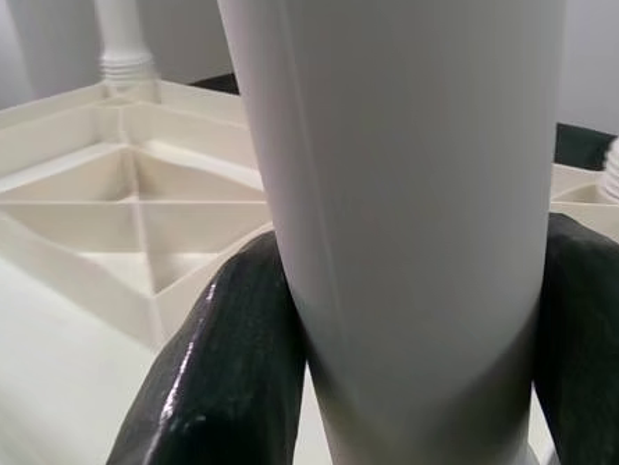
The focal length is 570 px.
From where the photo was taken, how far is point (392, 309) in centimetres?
6.3

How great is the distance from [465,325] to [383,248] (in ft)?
0.046

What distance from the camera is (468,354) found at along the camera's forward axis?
0.066 m

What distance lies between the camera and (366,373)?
0.070m

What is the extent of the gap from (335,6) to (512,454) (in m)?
0.067

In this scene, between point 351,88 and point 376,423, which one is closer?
point 351,88

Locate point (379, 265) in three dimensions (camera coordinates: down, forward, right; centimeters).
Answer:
(0.3, 6.0, 0.8)

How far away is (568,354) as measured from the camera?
6.4 centimetres

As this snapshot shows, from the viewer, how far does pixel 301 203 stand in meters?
0.062

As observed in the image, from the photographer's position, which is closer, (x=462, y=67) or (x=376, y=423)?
(x=462, y=67)

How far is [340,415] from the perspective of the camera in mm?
78

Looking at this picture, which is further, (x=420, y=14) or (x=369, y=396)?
(x=369, y=396)

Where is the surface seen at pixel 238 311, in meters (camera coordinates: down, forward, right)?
(0.009, 0.067, -0.008)

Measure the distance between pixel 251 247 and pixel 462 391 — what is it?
1.31 inches

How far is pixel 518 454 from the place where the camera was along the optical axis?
0.082 meters

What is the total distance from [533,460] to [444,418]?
0.100 ft

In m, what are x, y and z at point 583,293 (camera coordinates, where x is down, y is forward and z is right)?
(0.007, 0.063, 0.032)

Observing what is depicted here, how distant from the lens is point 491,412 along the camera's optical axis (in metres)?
0.073

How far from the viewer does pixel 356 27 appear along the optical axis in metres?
0.051
